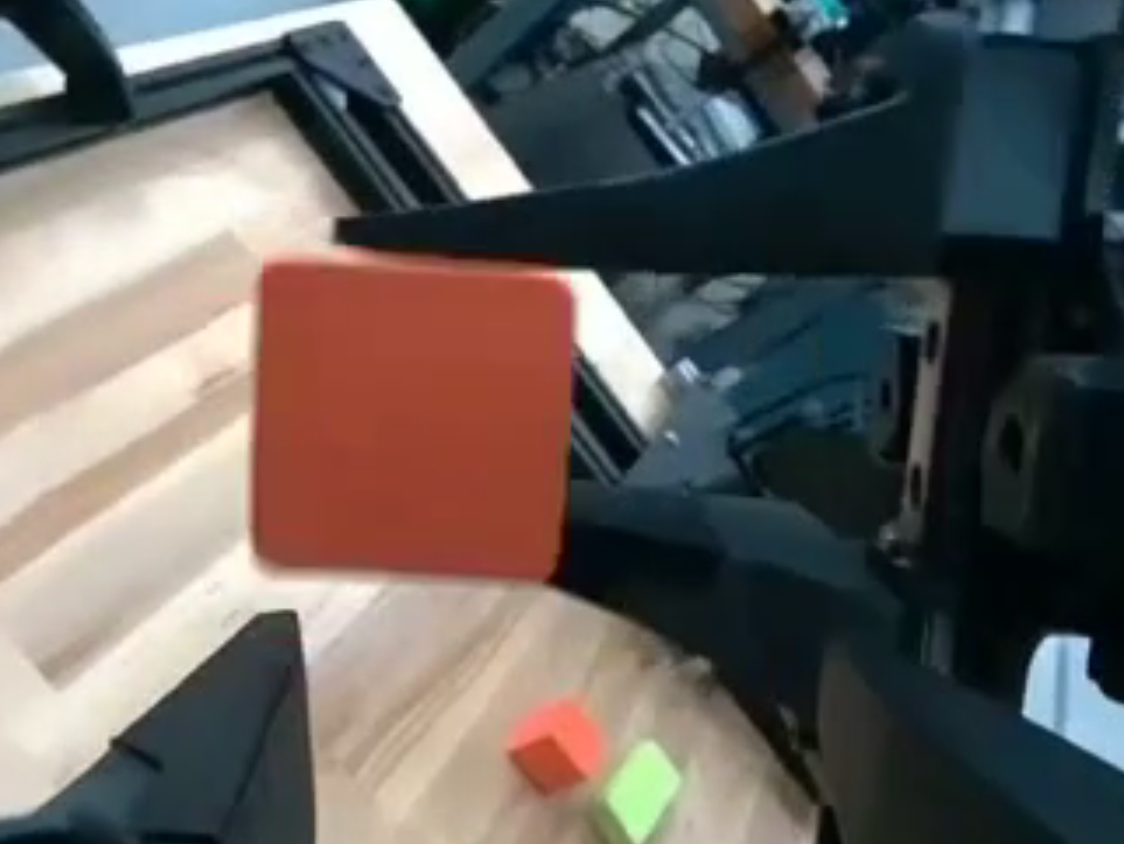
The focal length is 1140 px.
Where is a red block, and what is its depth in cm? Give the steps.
Position in the image: (554, 740)
Opposite edges: (531, 715), (584, 779)
Span in pixels = √((584 - 531)² + (779 - 715)²) = 83 px
Real span ≈ 4.1 cm
Depth = focal length · real span / span in pixels = 1140 · 4.1 / 83 = 56.3 cm
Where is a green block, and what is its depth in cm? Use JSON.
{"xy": [639, 793], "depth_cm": 59.1}
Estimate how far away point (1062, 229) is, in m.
0.149
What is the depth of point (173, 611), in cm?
45.5
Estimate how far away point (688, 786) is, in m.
0.646
